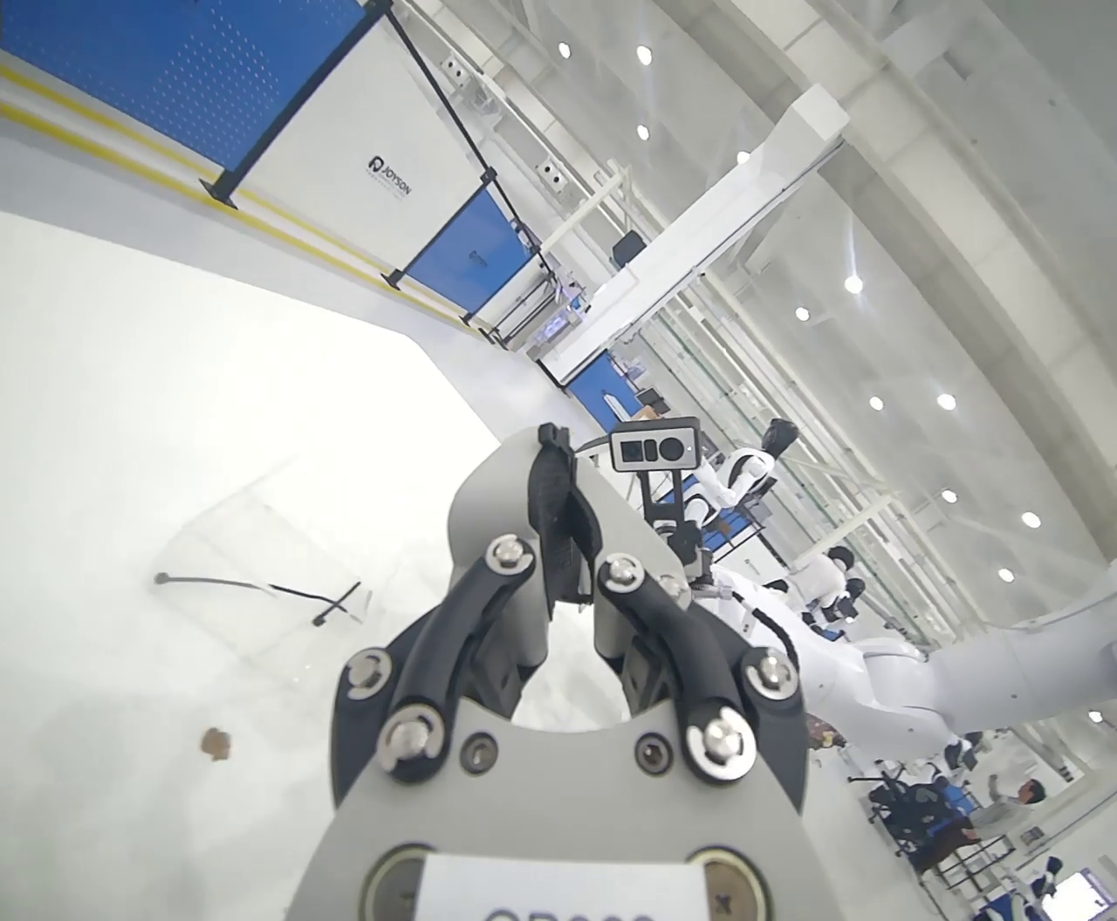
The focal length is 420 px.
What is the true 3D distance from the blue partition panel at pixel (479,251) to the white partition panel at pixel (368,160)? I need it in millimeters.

Looks like 1409 mm.

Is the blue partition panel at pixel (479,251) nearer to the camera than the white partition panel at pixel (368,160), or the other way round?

Pretty sure it's the white partition panel.

